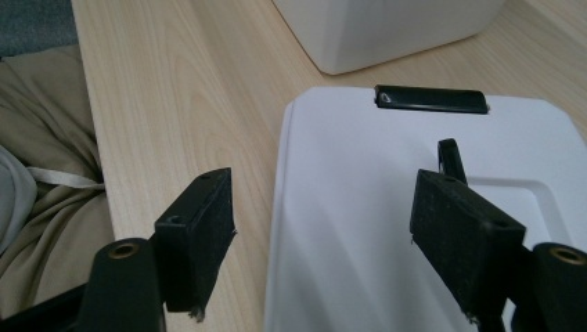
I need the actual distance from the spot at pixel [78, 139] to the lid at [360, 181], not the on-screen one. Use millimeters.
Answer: Roughly 297 mm
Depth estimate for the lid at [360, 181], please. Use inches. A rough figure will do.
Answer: Roughly 6 in
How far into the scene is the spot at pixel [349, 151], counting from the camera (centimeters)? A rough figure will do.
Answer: Roughly 17 cm
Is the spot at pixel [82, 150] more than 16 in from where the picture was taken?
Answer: No
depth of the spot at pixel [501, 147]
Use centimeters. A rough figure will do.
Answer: Roughly 17 cm
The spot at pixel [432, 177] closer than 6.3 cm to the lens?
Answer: No
